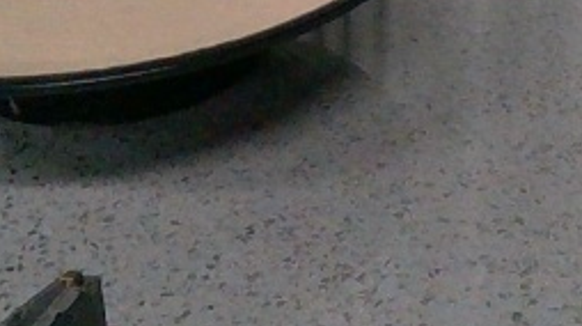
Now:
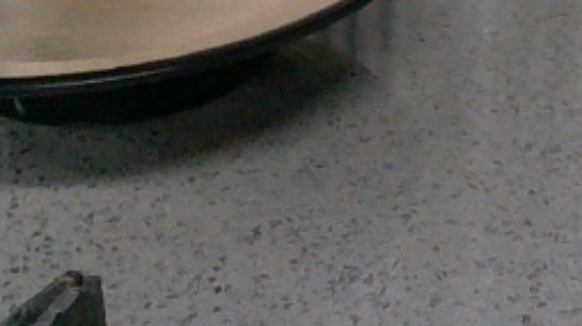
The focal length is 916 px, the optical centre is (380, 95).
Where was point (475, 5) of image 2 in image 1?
[468, 5]
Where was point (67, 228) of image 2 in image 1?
[62, 227]
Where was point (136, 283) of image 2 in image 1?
[130, 281]
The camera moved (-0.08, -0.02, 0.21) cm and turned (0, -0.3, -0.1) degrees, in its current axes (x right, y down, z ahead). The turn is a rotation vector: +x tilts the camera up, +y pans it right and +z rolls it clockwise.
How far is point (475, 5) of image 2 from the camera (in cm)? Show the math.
In image 1: (468, 5)
Lens distortion: small
Without the rotation = (468, 5) rotated by (0, 0.3, 0.1) degrees = (473, 5)
Parallax in x = 473 - 475 = -2 px, too small to triangulate
Depth by eye: about 36.7 cm
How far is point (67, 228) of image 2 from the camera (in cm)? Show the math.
In image 1: (62, 227)
Lens distortion: small
Without the rotation = (62, 227) rotated by (0, 0.3, 0.1) degrees = (67, 226)
Parallax in y = 226 - 228 = -2 px, too small to triangulate
Depth by eye: about 24.4 cm
